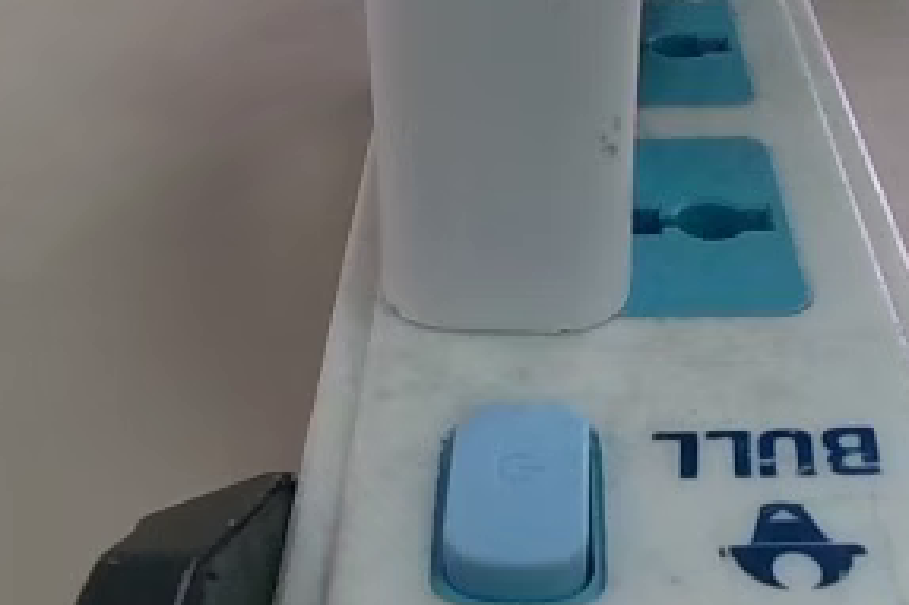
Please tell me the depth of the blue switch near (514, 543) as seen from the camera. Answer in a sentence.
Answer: The distance from the camera to the blue switch near (514, 543) is 3.6 inches.
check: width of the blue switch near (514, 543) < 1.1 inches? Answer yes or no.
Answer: Yes.
